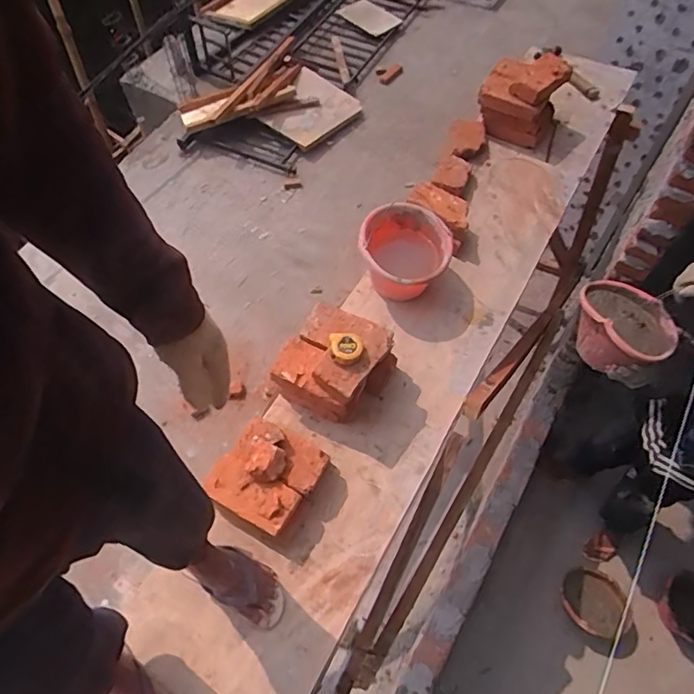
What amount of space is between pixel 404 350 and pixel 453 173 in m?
0.627

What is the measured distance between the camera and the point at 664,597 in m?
2.019

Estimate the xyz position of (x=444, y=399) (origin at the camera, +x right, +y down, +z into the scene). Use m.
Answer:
(0.235, 0.127, 1.304)

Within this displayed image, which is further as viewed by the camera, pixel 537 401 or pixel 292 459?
pixel 537 401

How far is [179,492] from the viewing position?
0.652 meters

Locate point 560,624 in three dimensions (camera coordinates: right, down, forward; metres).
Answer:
(0.837, 1.088, 2.109)

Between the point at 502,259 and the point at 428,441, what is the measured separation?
0.636 m

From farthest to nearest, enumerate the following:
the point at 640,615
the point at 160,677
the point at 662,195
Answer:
the point at 640,615 > the point at 662,195 > the point at 160,677

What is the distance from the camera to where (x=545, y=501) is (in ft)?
7.522

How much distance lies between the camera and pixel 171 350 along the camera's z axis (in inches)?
21.08

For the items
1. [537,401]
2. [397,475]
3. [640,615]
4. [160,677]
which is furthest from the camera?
[537,401]

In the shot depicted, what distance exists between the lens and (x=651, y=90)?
2.232 meters

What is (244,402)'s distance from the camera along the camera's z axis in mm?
2701

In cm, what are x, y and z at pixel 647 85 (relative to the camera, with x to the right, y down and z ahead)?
(123.0, -107.1, 220.3)

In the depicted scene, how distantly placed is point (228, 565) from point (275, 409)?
0.371 m

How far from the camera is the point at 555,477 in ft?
7.558

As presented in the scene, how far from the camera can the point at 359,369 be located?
1.117 m

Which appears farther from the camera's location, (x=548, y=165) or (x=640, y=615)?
(x=640, y=615)

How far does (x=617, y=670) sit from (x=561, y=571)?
1.260 feet

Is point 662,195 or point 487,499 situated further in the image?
point 487,499

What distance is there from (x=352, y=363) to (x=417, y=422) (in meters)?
0.264

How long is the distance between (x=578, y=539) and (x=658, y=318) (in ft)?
3.751

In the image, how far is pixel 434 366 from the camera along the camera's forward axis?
1349 millimetres
